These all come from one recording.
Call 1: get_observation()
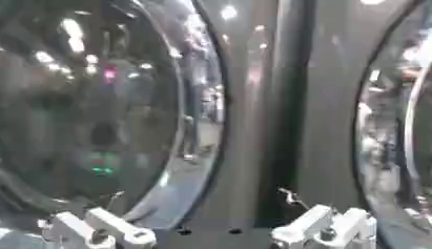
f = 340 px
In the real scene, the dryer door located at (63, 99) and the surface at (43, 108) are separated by 45 millimetres, point to point.
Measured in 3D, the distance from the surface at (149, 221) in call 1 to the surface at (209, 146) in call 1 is 164 millimetres.
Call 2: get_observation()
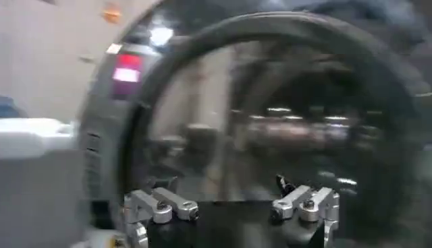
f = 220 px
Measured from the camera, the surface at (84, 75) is 3019 millimetres away.
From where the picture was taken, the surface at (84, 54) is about 2988 millimetres away.
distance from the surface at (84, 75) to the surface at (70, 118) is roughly 614 millimetres
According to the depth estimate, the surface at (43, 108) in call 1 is 601 millimetres from the camera.
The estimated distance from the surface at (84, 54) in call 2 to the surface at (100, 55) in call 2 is 191 millimetres.
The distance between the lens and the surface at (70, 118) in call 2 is 2965 millimetres.
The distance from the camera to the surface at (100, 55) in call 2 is 3080 millimetres.
